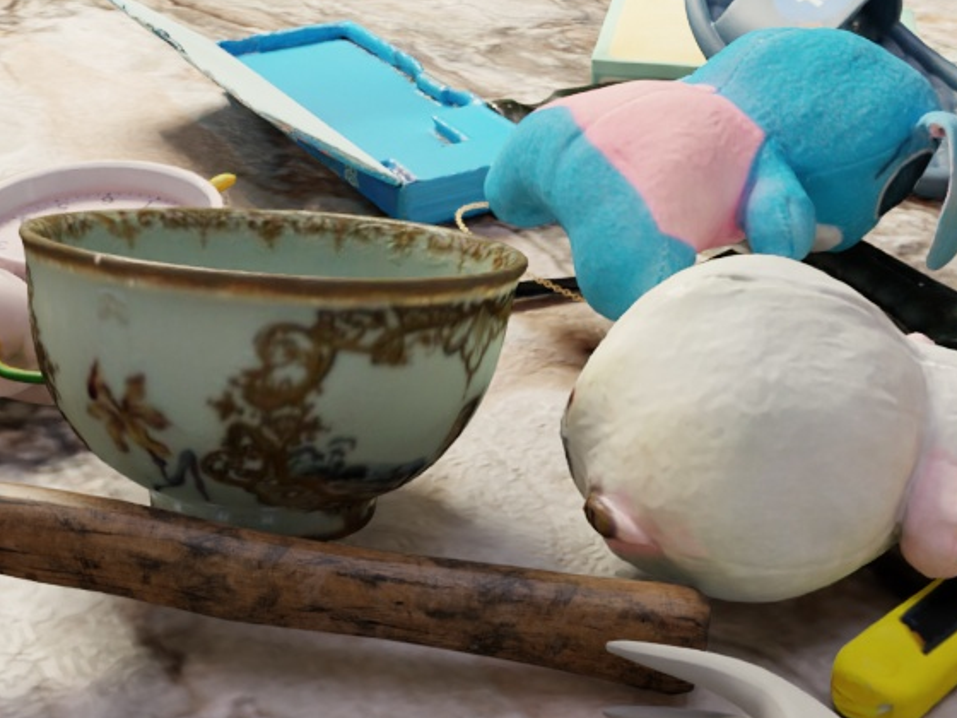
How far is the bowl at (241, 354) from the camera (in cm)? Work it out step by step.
Opposite edges: (19, 226), (527, 268)
Actual size: about 16.6 cm
Size in pixels = sqrt((527 - 19)^2 + (268 - 226)^2) = 510 px
Focal length: about 1570 px
Distance = focal length * actual size / size in pixels = 1570 * 16.6 / 510 = 51.1 cm
